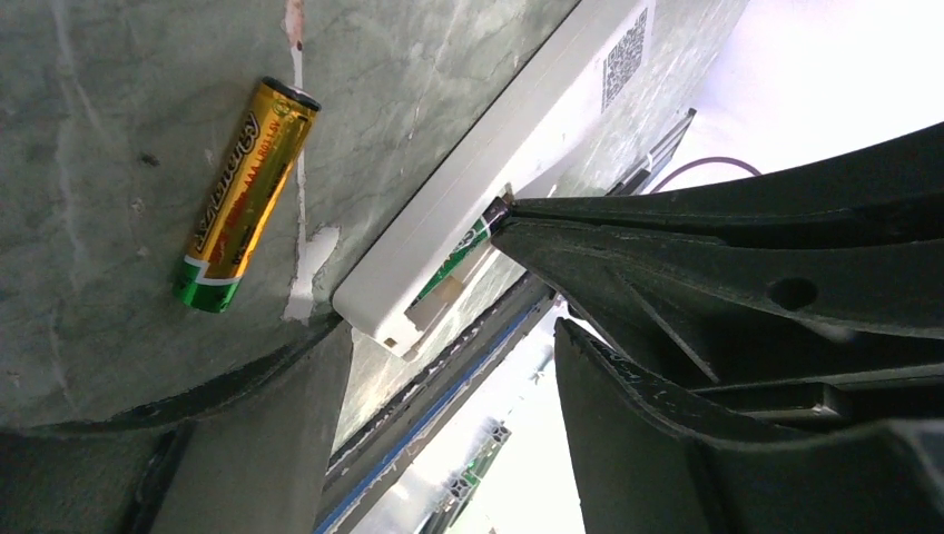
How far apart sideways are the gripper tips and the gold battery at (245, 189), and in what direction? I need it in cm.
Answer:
left by 3.2cm
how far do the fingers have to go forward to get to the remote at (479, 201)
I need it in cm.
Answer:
roughly 2.5cm
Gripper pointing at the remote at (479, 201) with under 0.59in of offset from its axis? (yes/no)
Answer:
no
